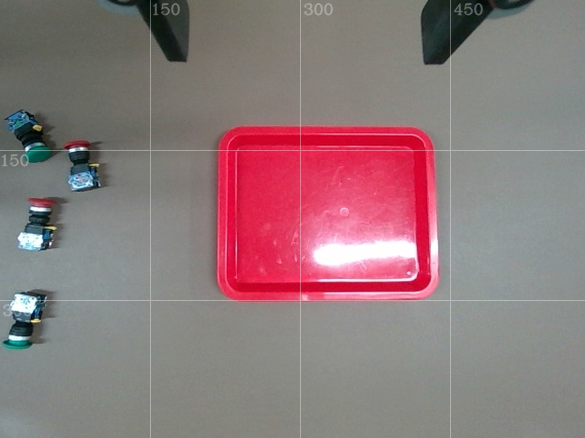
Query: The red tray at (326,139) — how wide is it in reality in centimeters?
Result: 33.6
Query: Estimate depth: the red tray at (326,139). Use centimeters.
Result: 63.3
